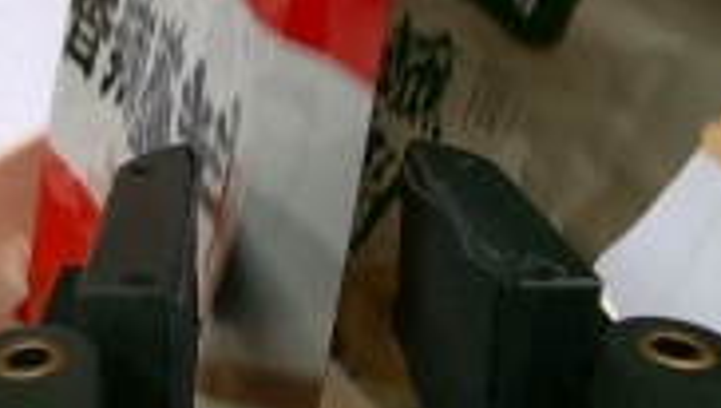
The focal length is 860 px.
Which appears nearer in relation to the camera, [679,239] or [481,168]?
[481,168]

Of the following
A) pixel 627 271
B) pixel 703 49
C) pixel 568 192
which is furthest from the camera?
pixel 627 271

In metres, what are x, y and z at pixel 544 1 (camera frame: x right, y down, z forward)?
(0.027, -0.031, 0.134)

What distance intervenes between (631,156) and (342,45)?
6.2 centimetres

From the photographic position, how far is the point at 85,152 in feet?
0.61

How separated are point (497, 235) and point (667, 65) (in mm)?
57

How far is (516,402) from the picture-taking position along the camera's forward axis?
0.260ft

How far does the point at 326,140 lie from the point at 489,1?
59 mm

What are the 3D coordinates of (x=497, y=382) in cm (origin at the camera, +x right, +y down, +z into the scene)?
(1.1, 1.5, 7.9)

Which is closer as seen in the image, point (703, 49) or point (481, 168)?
point (481, 168)

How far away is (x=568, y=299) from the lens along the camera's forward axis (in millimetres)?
76

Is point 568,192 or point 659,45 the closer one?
point 659,45

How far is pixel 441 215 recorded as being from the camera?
8.9cm

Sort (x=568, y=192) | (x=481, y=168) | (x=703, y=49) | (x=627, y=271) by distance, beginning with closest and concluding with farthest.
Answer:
(x=481, y=168)
(x=703, y=49)
(x=568, y=192)
(x=627, y=271)

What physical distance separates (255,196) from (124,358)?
0.02 metres

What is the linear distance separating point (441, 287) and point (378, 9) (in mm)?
29

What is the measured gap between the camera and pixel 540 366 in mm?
78

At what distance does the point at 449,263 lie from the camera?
0.09 metres

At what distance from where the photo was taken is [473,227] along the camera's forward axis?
8.4cm

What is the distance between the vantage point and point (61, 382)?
0.208 ft

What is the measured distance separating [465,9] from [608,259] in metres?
0.17

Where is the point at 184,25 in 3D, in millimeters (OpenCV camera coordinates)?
(-25, -26, 121)

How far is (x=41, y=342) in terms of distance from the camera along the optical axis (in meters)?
0.07
